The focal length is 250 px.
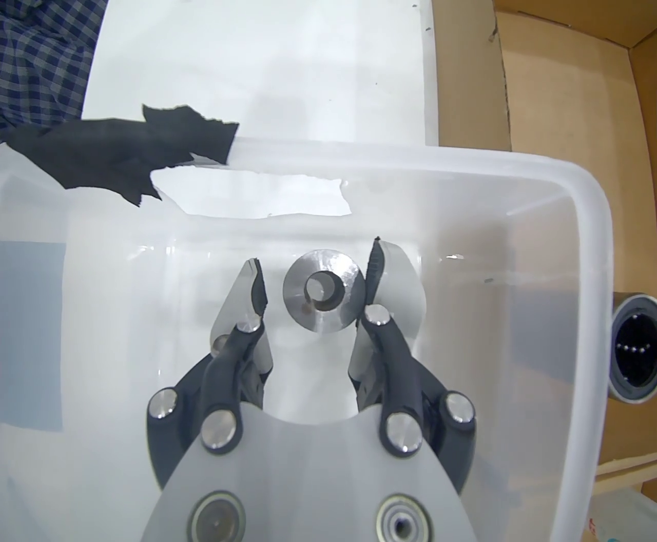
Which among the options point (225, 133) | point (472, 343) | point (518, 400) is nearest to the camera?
point (225, 133)

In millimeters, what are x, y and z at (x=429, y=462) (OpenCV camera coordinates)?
(25, 45, 52)

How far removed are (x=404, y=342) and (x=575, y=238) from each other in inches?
2.57

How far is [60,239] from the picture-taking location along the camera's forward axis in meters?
0.154

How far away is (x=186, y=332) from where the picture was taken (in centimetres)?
15.7

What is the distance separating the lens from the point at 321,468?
5.1 cm

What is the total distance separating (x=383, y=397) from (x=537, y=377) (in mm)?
65

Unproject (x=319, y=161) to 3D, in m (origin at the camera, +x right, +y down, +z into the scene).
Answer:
(0.000, -0.029, 0.070)

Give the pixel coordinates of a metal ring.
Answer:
(321, 298)

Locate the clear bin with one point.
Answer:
(591, 205)

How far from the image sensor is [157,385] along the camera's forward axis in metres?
0.154

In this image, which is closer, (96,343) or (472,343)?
(472,343)

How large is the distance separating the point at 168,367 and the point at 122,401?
3.8 centimetres

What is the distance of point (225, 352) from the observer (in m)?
0.079

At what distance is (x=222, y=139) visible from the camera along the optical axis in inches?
2.47

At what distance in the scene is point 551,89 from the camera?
0.173m

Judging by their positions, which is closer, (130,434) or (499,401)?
(499,401)

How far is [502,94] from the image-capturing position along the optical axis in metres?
0.105

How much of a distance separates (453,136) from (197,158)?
152 millimetres
